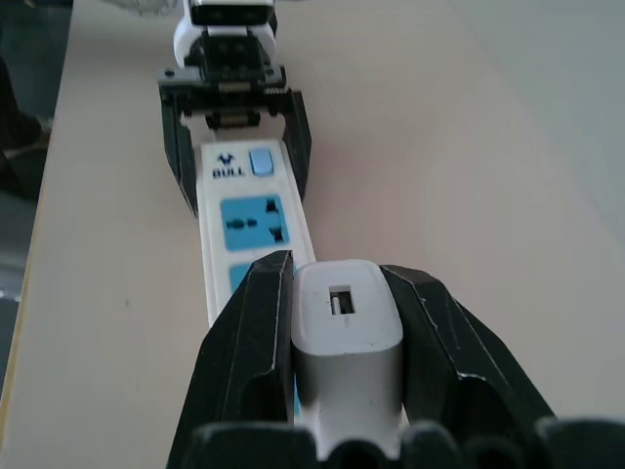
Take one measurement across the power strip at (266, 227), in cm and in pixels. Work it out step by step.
Actual size ≈ 5.8 cm
Opposite edges: (200, 234), (306, 224)
Size in the image = sqrt((306 - 200)^2 + (234 - 224)^2) = 106 px
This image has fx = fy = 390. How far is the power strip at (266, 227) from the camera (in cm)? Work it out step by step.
Distance from the camera = focal length * actual size / size in the image = 390 * 5.8 / 106 = 21.3 cm
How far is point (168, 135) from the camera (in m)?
0.222
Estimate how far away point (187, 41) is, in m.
0.243
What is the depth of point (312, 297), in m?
0.084
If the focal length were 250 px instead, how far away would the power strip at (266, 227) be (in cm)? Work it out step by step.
Distance from the camera = focal length * actual size / size in the image = 250 * 5.8 / 106 = 13.7 cm
